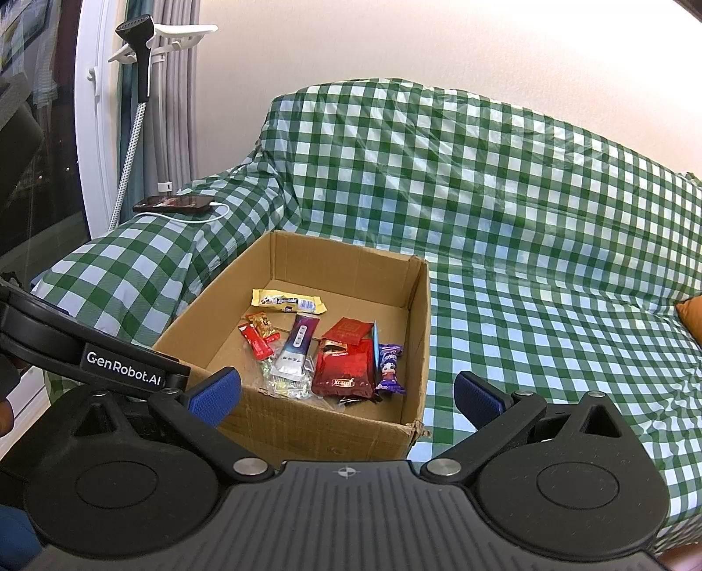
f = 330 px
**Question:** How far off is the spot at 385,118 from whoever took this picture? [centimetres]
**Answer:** Its depth is about 73.2 centimetres.

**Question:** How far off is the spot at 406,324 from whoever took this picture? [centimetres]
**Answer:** Its depth is about 55.0 centimetres.

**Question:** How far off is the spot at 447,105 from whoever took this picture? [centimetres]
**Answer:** Its depth is about 68.7 centimetres.

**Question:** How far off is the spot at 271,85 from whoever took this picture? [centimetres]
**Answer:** Its depth is about 89.2 centimetres.

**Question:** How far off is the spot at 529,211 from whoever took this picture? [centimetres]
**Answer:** Its depth is about 72.0 centimetres.

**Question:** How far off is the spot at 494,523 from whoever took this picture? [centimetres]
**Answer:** Its depth is about 4.1 centimetres.

